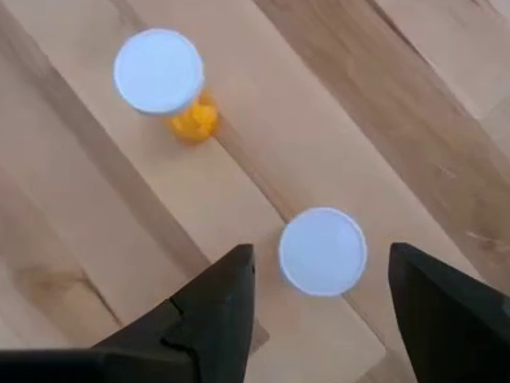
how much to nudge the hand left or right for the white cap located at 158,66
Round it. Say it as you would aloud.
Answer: left: two inches
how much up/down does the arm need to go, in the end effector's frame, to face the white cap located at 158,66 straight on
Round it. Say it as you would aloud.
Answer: up: two inches
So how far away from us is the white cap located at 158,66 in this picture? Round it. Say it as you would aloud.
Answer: five inches
